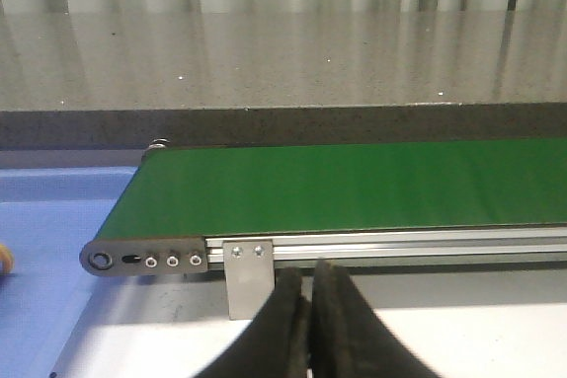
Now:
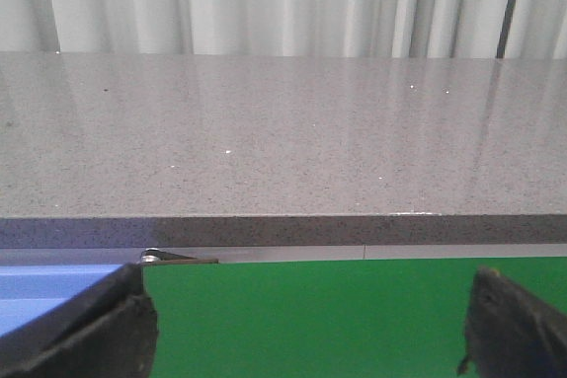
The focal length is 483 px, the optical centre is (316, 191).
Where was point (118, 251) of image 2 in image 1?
[125, 153]
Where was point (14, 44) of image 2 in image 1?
[23, 7]
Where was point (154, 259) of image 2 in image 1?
[163, 146]
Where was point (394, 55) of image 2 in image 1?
[403, 9]
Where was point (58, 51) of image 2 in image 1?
[67, 12]
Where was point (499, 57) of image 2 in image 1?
[510, 9]
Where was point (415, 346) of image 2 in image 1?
[439, 201]
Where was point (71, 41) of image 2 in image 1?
[80, 6]
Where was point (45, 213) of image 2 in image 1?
[51, 107]
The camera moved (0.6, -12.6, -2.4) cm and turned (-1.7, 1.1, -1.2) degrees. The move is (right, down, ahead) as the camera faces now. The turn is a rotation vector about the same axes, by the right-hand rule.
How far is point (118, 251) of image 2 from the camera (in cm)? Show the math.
Match in image 1: (125, 153)
Lens distortion: small
Without the rotation = (125, 153) rotated by (1.7, -1.1, 1.2) degrees = (115, 134)
Disparity in y = 134 - 251 = -117 px
Pixels from centre = 134 - 191 = -57 px
Depth = (focal length · move down - pixels from centre · move ahead) / disparity = (483 · (-12.6) - (-57) · (-2.4)) / (-117) = (-6085.8 - 136.8) / (-117) = -6222.6 / (-117) = 53.2 cm
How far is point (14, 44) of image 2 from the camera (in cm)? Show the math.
Match in image 1: (23, 7)
Lens distortion: small
Without the rotation = (23, 7) rotated by (1.7, -1.1, 1.2) degrees = (11, -18)
Disparity in y = -18 - 44 = -62 px
Pixels from centre = -18 - 191 = -209 px
Depth = (focal length · move down - pixels from centre · move ahead) / disparity = (483 · (-12.6) - (-209) · (-2.4)) / (-62) = (-6085.8 - 501.6) / (-62) = -6587.4 / (-62) = 106.2 cm
